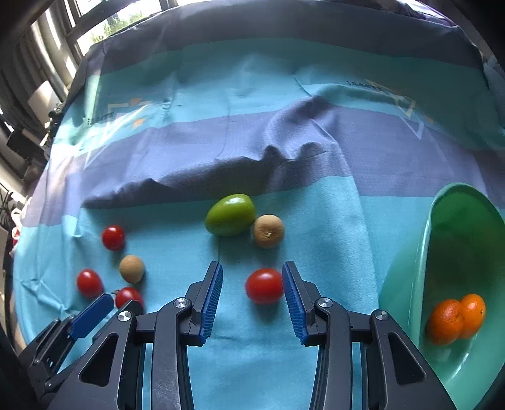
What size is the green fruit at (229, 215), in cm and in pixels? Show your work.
Real size ≈ 4.5 cm
Endpoints: (206, 228), (253, 204)
Size in pixels = √((253 − 206)² + (228 − 204)²) = 53 px
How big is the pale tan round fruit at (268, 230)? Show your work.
Real size ≈ 2.6 cm
Endpoints: (268, 214), (268, 248)
Size in pixels = 248 − 214 = 34 px
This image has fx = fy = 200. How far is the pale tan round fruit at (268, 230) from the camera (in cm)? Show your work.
Depth = focal length × real size ÷ size in pixels = 200 × 2.6 ÷ 34 = 15.3 cm
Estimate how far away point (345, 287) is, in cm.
11.8
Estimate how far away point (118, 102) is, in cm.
32.2
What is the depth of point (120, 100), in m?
0.322
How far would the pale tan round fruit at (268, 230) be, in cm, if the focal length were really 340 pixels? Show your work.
Depth = focal length × real size ÷ size in pixels = 340 × 2.6 ÷ 34 = 26.0 cm
